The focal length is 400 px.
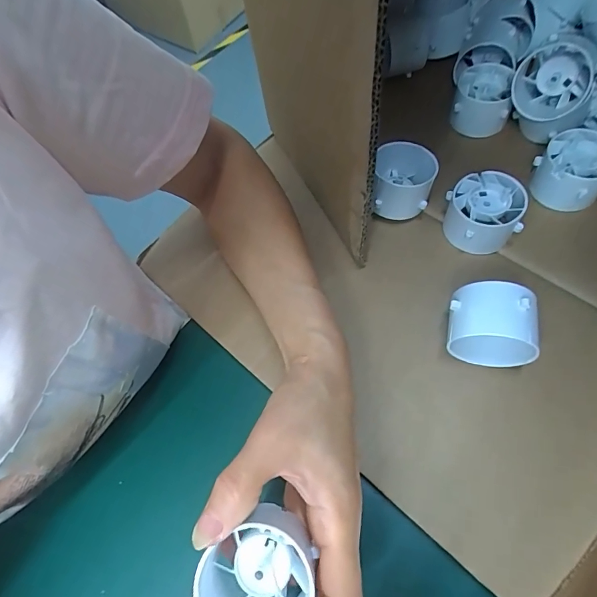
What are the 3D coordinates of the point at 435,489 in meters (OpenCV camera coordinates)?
(0.080, 0.111, 0.231)

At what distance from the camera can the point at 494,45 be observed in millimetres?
319

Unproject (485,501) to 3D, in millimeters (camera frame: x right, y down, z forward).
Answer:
(106, 115, 225)

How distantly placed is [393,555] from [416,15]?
1.371 ft

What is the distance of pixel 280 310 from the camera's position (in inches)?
9.50

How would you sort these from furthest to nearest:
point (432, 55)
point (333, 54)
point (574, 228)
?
point (432, 55) > point (574, 228) > point (333, 54)

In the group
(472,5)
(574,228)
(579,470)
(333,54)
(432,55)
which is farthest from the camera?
(432,55)

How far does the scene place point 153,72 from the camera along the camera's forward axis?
20.4cm

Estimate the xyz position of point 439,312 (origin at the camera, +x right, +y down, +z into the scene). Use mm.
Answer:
(97, 9, 275)

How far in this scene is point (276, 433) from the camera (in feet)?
0.59

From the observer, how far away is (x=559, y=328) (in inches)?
10.39

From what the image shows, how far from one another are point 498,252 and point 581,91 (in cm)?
13.3

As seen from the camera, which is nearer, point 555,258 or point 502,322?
point 502,322

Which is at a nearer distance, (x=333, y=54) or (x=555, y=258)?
(x=333, y=54)

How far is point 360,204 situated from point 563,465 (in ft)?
0.63

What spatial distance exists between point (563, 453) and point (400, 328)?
11.8 centimetres

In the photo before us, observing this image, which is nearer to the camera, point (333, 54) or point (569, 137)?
point (333, 54)

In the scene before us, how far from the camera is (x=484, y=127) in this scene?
0.33 metres

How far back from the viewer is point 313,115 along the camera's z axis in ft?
0.89

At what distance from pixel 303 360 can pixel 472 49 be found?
0.30m

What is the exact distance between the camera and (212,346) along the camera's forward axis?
0.975 ft

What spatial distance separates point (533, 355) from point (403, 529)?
0.412ft

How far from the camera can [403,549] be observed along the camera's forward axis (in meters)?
0.23
